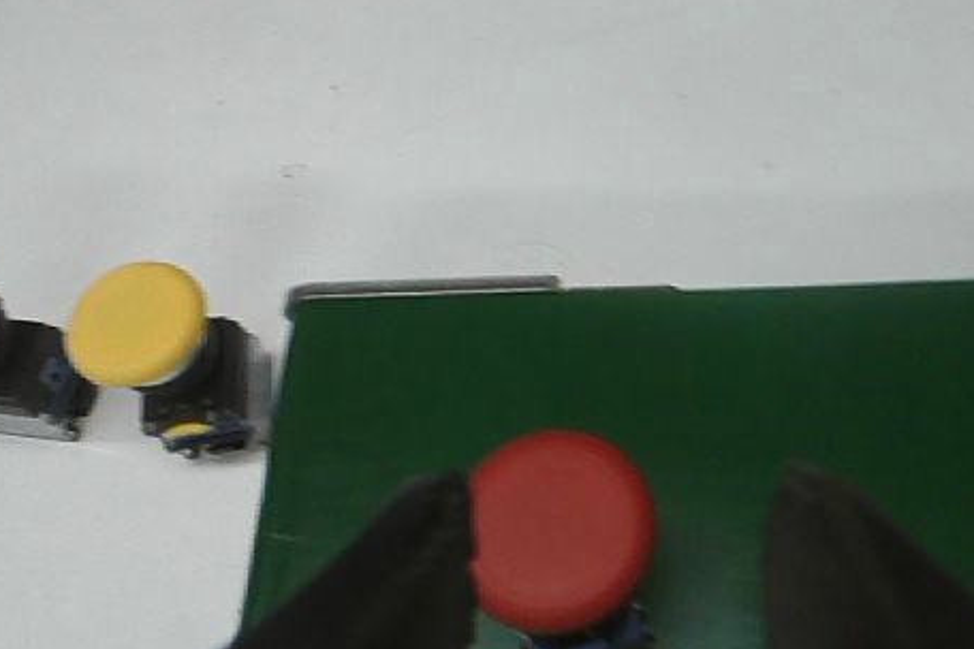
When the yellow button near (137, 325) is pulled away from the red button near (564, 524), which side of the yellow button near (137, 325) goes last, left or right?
right
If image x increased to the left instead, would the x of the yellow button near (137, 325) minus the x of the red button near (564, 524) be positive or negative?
positive
